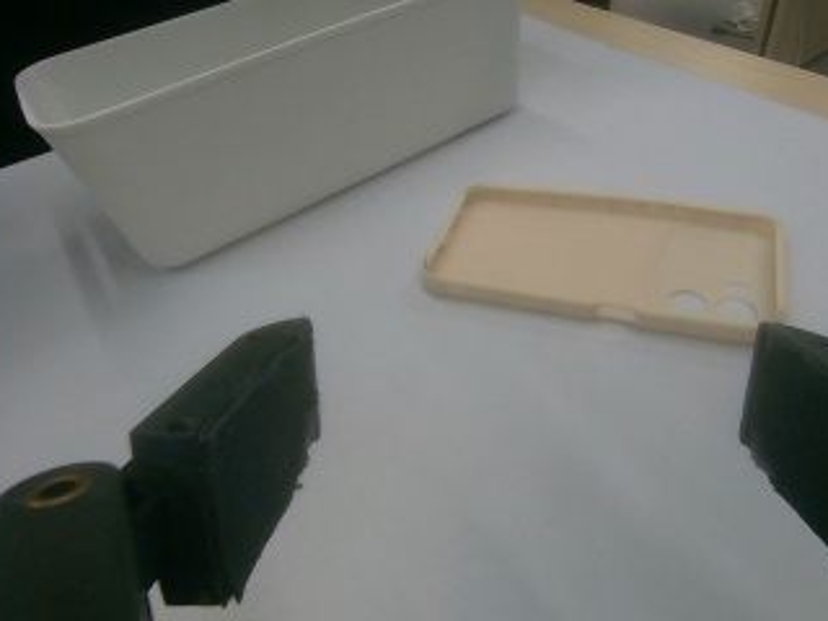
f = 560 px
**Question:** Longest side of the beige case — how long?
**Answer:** 16.9 centimeters

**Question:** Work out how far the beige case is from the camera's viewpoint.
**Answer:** 27.7 centimeters

